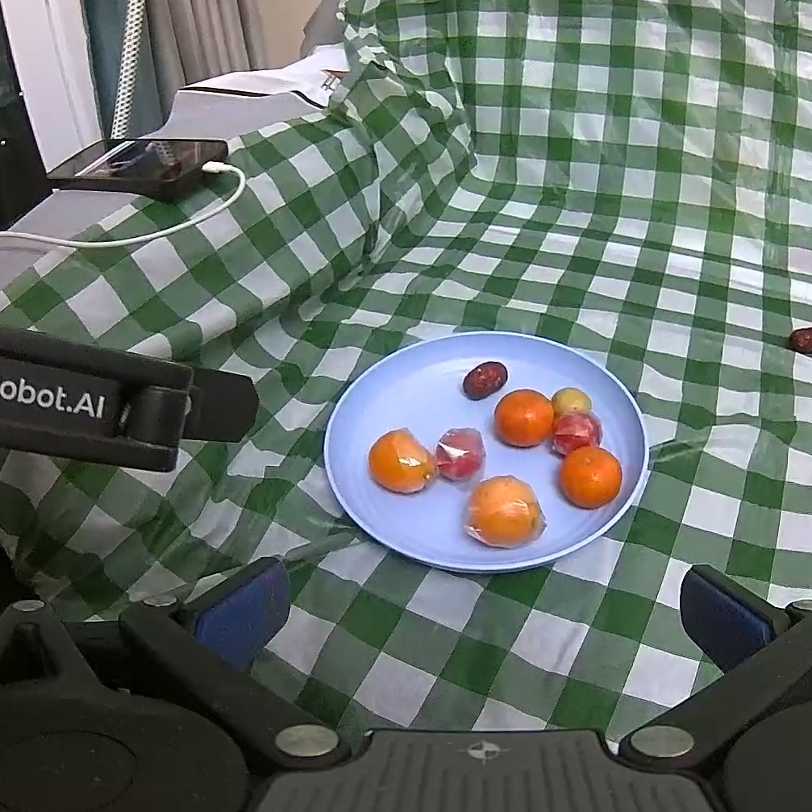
To narrow the gap between the black phone and the dark date by nudging only the dark date, which side of the dark date do you touch, left or right, in the camera's view? -> Right
To carry something from the dark date over to the black phone, which direction in the camera image does the arm travel, right or left? -> Left
If you convert top-origin pixel y to y-up coordinates using y' = height - y, which has the larger y', the black phone or the dark date? -> The black phone
